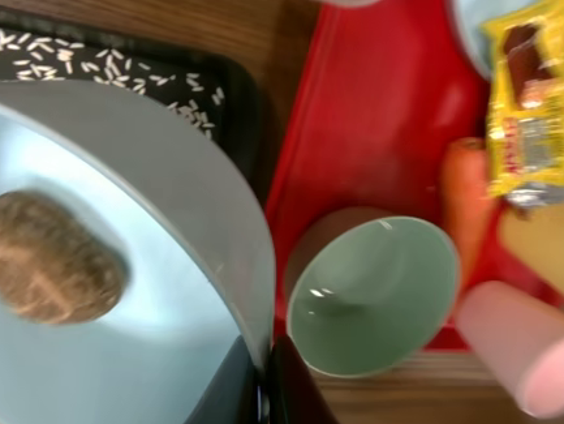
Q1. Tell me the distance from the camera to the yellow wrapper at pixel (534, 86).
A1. 24.3cm

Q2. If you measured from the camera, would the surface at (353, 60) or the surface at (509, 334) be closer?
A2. The surface at (353, 60)

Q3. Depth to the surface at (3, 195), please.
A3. 11.3cm

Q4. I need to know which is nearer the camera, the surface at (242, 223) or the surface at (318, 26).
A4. The surface at (242, 223)

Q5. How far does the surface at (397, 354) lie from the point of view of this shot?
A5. 29.3cm

